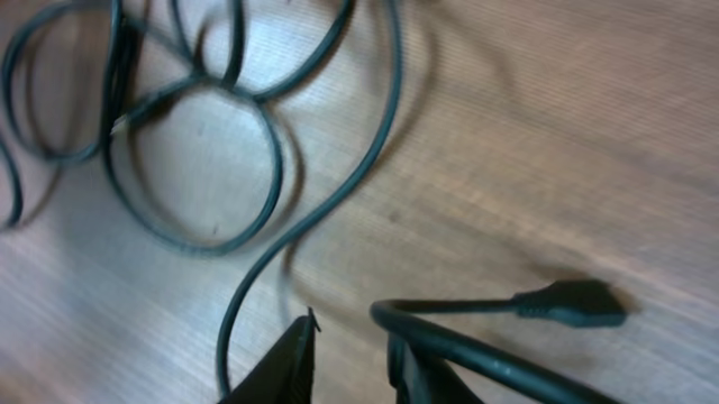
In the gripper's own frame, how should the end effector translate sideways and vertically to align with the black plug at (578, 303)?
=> Right 3.9 inches / down 1.5 inches.
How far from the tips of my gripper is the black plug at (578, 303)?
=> 4.8 inches.
